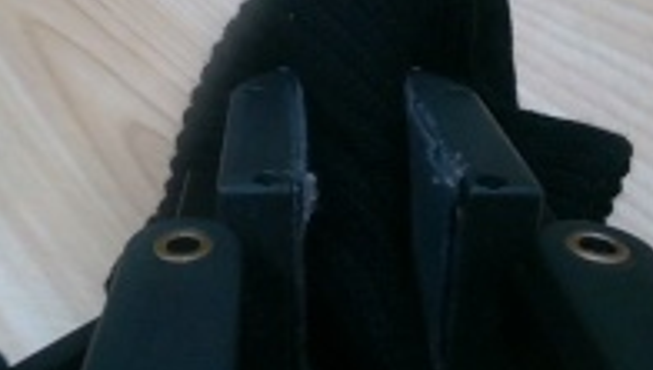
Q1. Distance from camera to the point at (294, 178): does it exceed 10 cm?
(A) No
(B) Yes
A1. A

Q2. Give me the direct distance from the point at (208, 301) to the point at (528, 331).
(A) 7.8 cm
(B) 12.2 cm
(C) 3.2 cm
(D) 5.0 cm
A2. C

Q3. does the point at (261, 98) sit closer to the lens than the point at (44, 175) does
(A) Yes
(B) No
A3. A

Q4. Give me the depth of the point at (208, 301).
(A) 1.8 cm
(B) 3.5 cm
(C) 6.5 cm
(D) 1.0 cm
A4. C

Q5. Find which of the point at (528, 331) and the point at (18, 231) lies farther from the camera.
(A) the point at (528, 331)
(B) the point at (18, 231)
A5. B

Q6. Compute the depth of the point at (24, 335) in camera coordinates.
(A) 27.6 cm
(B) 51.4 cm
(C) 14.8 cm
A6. C

